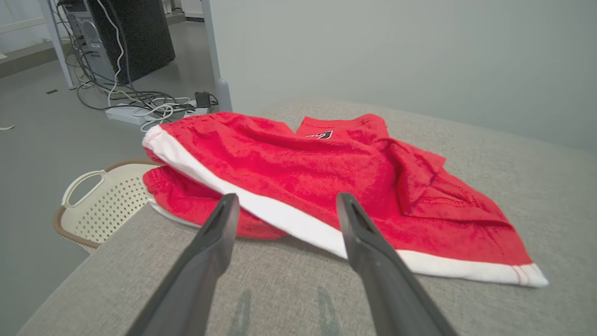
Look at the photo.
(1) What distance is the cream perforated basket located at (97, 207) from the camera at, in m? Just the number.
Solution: 0.527
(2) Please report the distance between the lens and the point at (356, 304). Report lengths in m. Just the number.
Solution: 0.146
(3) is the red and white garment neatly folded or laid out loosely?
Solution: laid out loosely, rumpled
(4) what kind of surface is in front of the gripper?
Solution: It's a flat, speckled grey-beige tabletop.
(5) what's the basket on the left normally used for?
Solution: holding laundry or other items
